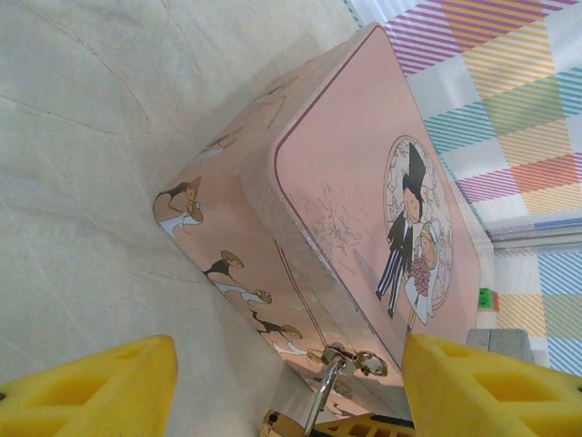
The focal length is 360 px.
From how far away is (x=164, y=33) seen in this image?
0.677 feet

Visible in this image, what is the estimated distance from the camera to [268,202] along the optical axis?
137 millimetres

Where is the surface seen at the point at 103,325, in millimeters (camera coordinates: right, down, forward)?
(-82, 48, 159)

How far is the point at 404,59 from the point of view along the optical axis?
470 millimetres

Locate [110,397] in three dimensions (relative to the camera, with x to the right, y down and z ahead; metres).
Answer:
(-0.031, 0.031, 0.062)

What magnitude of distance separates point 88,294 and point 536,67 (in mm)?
545

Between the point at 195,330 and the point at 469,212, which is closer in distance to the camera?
the point at 195,330

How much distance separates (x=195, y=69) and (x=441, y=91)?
406 mm

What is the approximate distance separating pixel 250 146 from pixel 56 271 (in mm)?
97

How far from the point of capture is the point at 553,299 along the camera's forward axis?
0.718 meters

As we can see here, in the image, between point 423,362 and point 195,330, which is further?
point 195,330

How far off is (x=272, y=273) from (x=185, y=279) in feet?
0.180

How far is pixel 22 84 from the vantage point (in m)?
0.149

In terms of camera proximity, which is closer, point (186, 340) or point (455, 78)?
point (186, 340)

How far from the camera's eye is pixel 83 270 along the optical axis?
6.15 inches

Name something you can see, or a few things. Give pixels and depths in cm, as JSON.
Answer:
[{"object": "pink tin", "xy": [364, 182], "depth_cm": 18.4}]

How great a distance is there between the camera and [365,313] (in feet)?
0.541

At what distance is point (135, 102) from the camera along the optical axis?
0.612 ft
